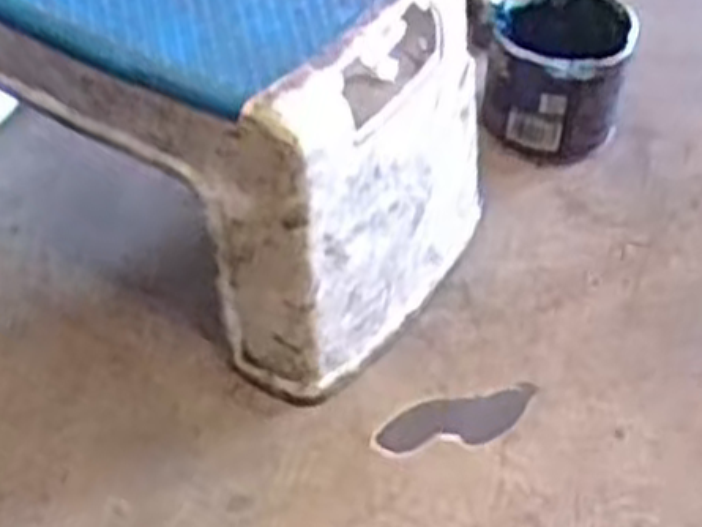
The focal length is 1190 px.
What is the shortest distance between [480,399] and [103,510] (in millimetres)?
239

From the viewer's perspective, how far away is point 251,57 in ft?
2.16

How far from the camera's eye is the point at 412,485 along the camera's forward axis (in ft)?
2.31

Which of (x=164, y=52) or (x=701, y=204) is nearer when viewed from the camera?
(x=164, y=52)

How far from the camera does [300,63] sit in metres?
0.66

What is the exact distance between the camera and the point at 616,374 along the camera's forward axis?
76.1 cm

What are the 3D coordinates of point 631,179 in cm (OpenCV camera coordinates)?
(20.9, -6.3, 88.1)

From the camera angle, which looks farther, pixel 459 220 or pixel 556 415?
pixel 459 220

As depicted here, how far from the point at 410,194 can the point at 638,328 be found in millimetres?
187

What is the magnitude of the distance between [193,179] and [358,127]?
0.10 m

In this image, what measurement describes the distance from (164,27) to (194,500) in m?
0.27

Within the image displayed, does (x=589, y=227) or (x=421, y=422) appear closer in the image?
(x=421, y=422)

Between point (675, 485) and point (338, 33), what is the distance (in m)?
0.33

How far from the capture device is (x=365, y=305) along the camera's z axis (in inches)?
29.07

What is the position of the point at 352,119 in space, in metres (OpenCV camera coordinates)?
(0.001, -0.079, 0.655)

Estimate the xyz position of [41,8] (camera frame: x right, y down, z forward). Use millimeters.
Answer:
(-177, -146, 683)

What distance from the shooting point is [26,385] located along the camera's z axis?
765mm

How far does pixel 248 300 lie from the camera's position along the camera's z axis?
2.354 ft

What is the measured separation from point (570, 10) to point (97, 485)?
463 mm

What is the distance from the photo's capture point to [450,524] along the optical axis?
68.9 centimetres

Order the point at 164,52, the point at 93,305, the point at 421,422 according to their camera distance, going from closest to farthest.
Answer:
the point at 164,52 < the point at 421,422 < the point at 93,305

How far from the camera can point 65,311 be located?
0.81 m

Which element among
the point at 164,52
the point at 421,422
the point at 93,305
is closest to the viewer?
the point at 164,52
